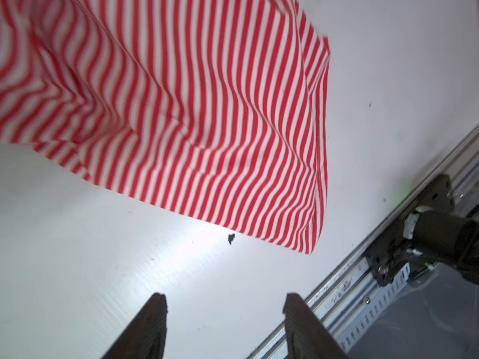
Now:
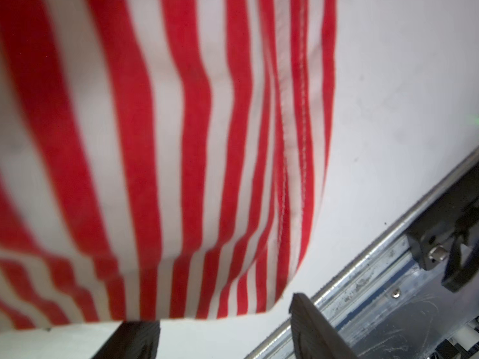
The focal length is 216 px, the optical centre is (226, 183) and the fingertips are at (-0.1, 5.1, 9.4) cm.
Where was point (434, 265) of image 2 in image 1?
[385, 282]
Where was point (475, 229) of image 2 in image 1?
[397, 256]
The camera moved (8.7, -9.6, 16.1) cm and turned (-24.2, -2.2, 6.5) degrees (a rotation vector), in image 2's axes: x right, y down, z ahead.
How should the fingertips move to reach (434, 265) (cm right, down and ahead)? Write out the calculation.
Match in image 1: (385, 282)
Lens distortion: small
Corrected for the turn = (385, 282) rotated by (24.2, 2.2, -6.5) degrees = (390, 168)
Parallax in y = 168 - 265 = -97 px
Pixels from centre = 168 - 183 = -15 px
Depth = (focal length · move down - pixels from centre · move ahead) / parallax = (216 · (-9.6) - (-15) · 16.1) / (-97) = (-2073.6 - (-241.5)) / (-97) = -1832.1 / (-97) = 18.9 cm
Right of the camera ≈ 18.2 cm
Down from the camera ≈ 6.7 cm
From the fingertips = (right, down, depth) - fingertips = (18.2, 6.7, 18.9) - (-0.1, 5.1, 9.4) = (18.3, 1.6, 9.5) cm
Would the fingertips close on that exact spot? no
